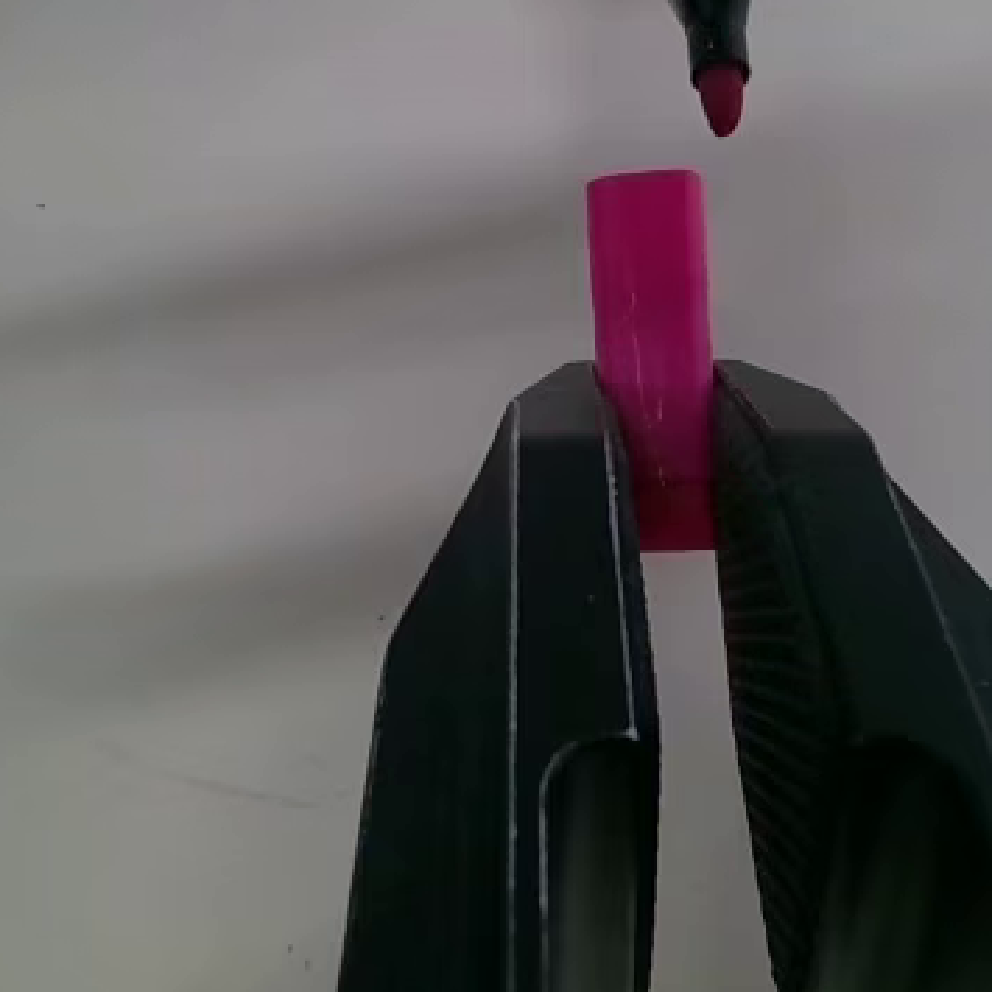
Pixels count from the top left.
What is the true length of the bright pink cap at (646,219), not its size in pixels? 33 millimeters
Depth estimate for the bright pink cap at (646,219), please. 97 millimeters
